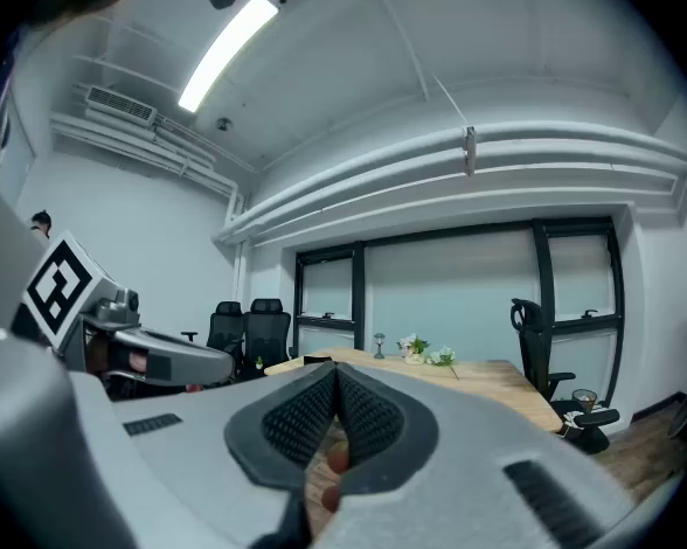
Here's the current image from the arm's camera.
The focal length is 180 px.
The camera's distance to the point at [207, 297] comes out to 6.9 feet.
The vector from the point at [191, 167] to the point at [481, 261] has a length of 11.1 feet.
Comparing how far the point at [443, 345] and the point at [191, 167] are from the camera, the nearer is the point at [443, 345].
Seen from the camera, the point at [434, 147] lies at a depth of 2.6 feet.
Of the point at [303, 280] and the point at [492, 255], the one in front from the camera's view is the point at [492, 255].
The depth of the point at [481, 261] is 4.2 feet.
